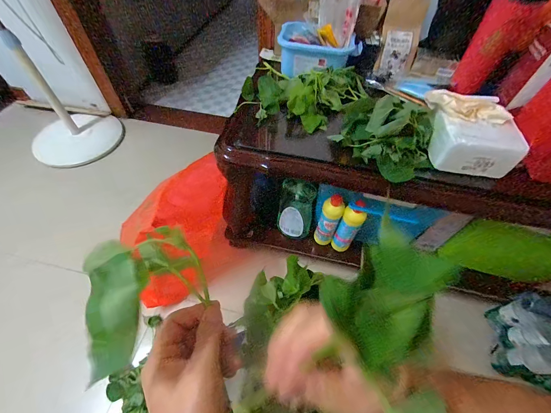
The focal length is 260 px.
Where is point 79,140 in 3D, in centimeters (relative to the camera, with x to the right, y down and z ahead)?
(-97.9, -32.9, 128.7)

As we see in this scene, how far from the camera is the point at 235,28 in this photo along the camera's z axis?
5.165ft

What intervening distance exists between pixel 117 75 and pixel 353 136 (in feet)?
4.537

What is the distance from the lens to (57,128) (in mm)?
1339

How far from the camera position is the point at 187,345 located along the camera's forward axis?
0.226 meters

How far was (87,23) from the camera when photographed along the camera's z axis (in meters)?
1.189

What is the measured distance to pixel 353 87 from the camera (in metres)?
0.681

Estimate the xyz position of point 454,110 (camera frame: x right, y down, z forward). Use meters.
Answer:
(0.359, -0.192, 0.517)

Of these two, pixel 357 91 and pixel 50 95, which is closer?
pixel 357 91

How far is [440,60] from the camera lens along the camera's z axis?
0.695 metres

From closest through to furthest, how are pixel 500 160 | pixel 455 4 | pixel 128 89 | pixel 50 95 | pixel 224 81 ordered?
pixel 500 160 → pixel 455 4 → pixel 50 95 → pixel 128 89 → pixel 224 81

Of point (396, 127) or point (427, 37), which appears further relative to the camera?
point (427, 37)

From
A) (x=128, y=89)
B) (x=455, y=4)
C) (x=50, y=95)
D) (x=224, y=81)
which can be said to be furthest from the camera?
(x=224, y=81)

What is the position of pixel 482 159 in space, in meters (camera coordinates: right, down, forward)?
(0.398, -0.090, 0.497)

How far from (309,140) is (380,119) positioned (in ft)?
0.537

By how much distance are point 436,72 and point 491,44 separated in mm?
113

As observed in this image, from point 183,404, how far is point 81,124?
150.3 centimetres

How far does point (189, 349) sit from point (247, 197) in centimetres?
63.2

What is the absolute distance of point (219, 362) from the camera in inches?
8.78

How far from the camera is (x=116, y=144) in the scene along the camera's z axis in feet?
4.517

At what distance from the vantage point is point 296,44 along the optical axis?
677 millimetres

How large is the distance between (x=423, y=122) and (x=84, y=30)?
1501 millimetres
